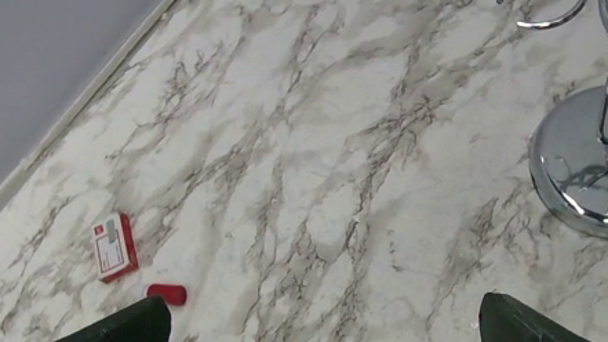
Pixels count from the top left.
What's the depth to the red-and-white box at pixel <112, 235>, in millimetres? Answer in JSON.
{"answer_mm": 566}

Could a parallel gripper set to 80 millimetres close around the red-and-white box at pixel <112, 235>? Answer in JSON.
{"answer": true}

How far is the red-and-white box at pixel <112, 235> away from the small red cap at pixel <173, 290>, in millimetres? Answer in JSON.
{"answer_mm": 105}

